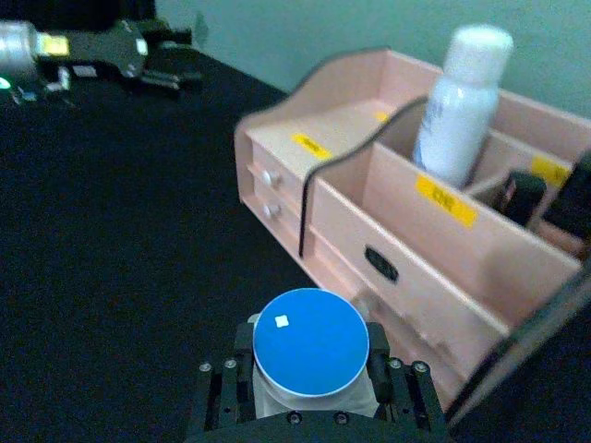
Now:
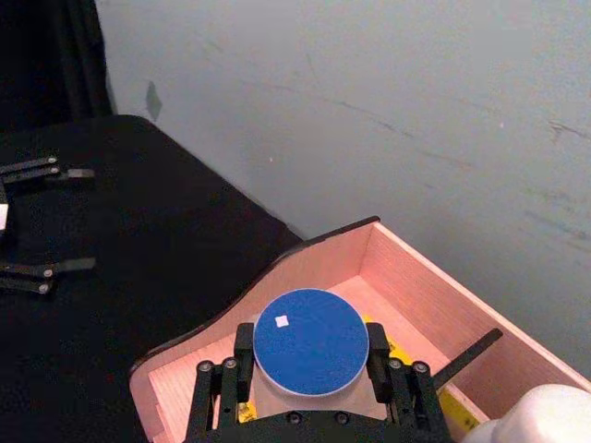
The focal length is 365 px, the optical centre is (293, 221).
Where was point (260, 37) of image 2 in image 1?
out of view
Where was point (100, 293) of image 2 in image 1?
[189, 142]
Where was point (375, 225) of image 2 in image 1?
[388, 52]
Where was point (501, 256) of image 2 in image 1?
hidden
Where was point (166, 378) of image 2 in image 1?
[258, 134]
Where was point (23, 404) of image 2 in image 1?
[156, 188]
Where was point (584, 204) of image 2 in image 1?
[530, 12]
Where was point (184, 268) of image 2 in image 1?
hidden
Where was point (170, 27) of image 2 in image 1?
out of view
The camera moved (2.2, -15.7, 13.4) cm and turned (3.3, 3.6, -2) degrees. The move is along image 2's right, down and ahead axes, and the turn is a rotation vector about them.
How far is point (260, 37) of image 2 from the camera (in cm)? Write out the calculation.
In image 1: out of view, so can't triangulate
Estimated depth ≈ 40.0 cm
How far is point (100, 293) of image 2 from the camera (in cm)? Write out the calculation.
In image 1: (189, 142)
Lens distortion: small
Corrected for the turn = (189, 142) rotated by (-3.3, -3.6, 2) degrees = (168, 158)
Shift in y = 158 - 293 = -135 px
Pixels from centre = 158 - 221 = -63 px
Depth = (focal length * move down - pixels from centre * move ahead) / shift = (365 * (-15.7) - (-63) * 13.4) / (-135) = (-5730.5 - (-844.2)) / (-135) = -4886.3 / (-135) = 36.2 cm
